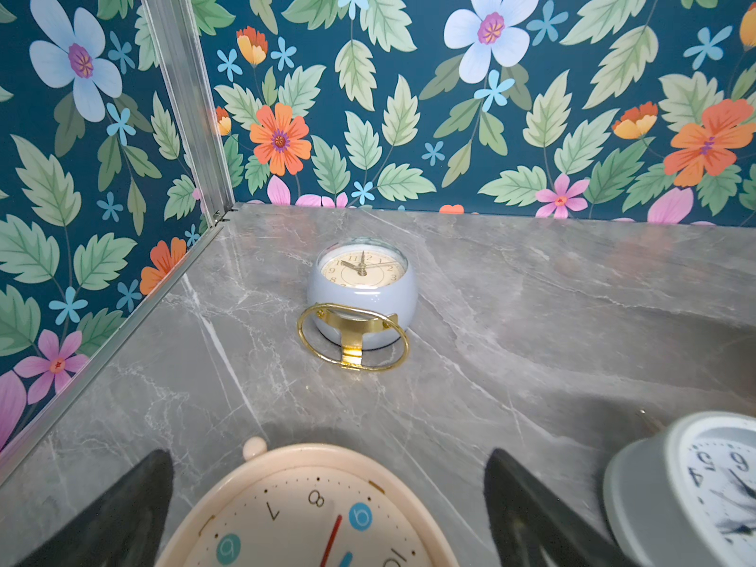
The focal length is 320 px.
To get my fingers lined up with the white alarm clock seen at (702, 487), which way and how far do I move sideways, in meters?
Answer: right 0.16 meters
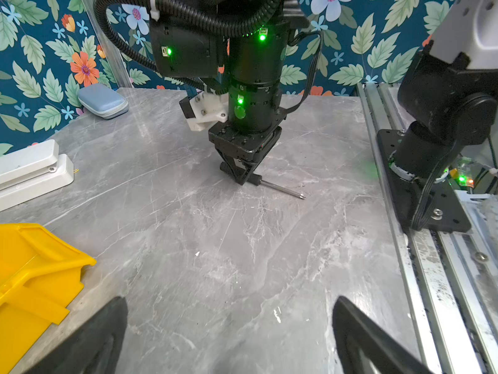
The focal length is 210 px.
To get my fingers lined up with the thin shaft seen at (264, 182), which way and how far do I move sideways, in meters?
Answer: right 0.06 meters
